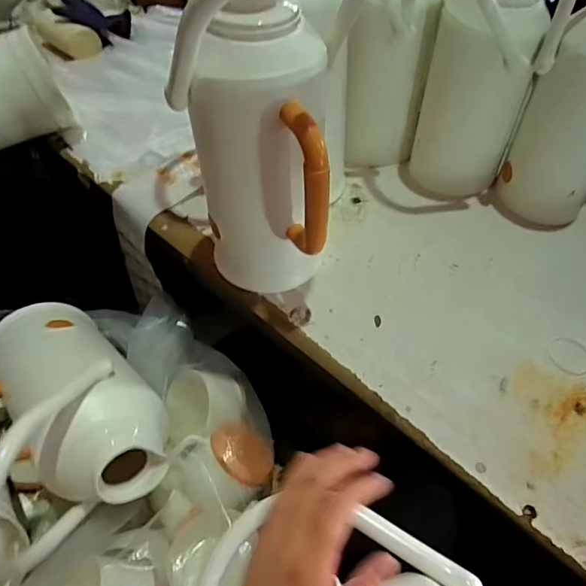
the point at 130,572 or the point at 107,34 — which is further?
the point at 107,34

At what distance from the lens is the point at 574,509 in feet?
1.638

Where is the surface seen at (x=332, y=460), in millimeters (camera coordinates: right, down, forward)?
(30, 125, 346)

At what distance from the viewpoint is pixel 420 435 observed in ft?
1.850

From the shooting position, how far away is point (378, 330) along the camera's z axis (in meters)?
0.667

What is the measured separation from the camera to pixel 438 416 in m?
0.575

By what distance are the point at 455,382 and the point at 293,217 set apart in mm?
306

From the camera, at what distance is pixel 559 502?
50.4 centimetres

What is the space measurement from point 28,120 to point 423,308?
30.60 inches

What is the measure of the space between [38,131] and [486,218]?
0.837m

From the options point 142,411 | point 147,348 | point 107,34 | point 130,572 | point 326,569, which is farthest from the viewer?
point 107,34

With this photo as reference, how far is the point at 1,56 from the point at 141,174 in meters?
0.277

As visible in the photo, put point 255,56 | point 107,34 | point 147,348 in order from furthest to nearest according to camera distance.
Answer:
point 107,34 → point 147,348 → point 255,56

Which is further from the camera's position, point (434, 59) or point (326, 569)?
point (434, 59)

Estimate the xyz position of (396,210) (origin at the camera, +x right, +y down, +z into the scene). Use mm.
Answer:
(189, -148, 829)

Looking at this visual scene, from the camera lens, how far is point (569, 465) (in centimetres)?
53.1

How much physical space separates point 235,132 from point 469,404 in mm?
434

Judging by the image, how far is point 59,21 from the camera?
1118mm

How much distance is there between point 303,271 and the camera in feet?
2.364

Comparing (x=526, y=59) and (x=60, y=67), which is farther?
(x=60, y=67)

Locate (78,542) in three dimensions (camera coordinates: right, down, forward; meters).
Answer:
(-0.257, 0.305, 0.603)

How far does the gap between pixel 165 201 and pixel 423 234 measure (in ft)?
1.453

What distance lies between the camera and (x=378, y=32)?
69.9 cm
